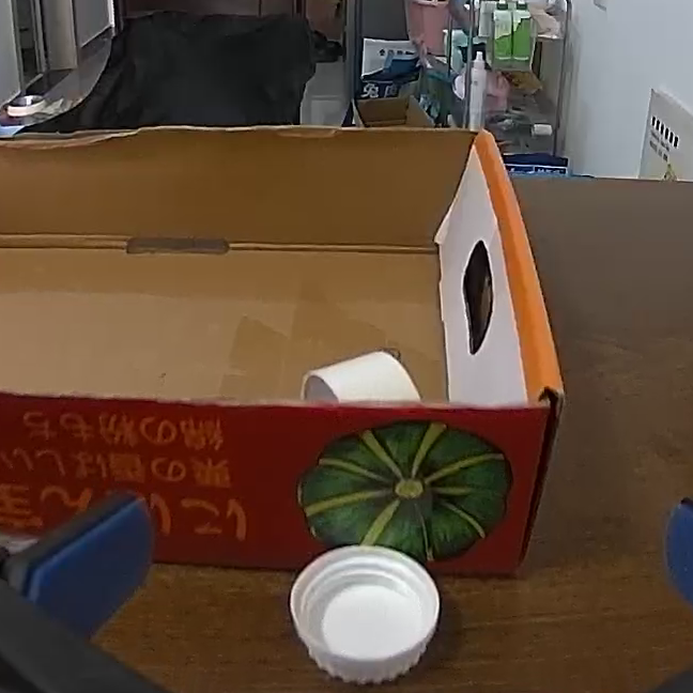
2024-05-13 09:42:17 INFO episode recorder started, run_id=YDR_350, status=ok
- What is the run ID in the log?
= YDR_350
- The white bottle cap at column 365, row 615 width? I need it in centimeters. Digits only.
= 4.2
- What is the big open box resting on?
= A brown wooden table.
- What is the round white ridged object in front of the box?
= It is a white plastic screw cap.
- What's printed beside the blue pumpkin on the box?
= The pumpkin is green; Japanese writing is beside it.
